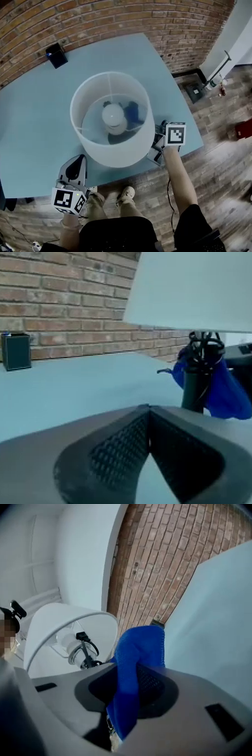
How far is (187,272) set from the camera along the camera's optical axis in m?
0.105

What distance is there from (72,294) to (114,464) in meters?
0.758

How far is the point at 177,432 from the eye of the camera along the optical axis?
9.1cm

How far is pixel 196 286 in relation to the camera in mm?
103

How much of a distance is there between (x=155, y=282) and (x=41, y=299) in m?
0.667

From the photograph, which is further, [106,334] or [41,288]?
[106,334]

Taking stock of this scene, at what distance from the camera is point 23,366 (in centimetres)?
57.4

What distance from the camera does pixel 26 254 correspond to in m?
0.509

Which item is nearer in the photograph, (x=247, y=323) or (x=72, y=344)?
(x=247, y=323)

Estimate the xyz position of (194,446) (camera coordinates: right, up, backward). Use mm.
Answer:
(32, -34, -78)

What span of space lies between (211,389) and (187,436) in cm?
17.2

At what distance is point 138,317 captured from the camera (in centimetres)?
13.7

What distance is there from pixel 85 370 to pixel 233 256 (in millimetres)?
602

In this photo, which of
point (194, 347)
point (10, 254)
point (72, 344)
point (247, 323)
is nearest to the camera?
point (247, 323)

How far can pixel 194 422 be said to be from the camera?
0.092 meters

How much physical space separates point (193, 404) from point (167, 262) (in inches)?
7.56

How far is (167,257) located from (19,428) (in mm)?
377

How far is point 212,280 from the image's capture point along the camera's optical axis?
9.7 centimetres

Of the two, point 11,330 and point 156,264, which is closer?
point 156,264

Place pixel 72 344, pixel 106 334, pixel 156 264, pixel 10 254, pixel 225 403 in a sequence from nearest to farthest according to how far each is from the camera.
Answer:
pixel 156 264 < pixel 225 403 < pixel 10 254 < pixel 72 344 < pixel 106 334

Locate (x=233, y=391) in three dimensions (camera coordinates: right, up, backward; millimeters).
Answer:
(151, -28, -217)

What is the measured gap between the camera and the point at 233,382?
8.54 inches

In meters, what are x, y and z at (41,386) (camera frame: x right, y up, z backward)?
(-0.246, -0.033, -0.488)
